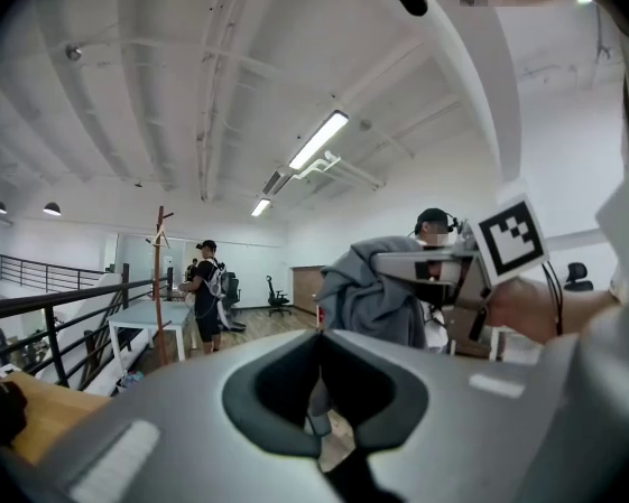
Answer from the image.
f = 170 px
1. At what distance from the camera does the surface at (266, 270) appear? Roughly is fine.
approximately 562 cm
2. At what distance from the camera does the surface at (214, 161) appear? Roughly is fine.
approximately 298 cm
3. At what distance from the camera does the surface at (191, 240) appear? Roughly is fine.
approximately 453 cm
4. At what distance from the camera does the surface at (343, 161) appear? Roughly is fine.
approximately 222 cm
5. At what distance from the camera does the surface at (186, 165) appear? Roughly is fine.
approximately 313 cm
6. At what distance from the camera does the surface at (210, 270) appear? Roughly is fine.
approximately 199 cm
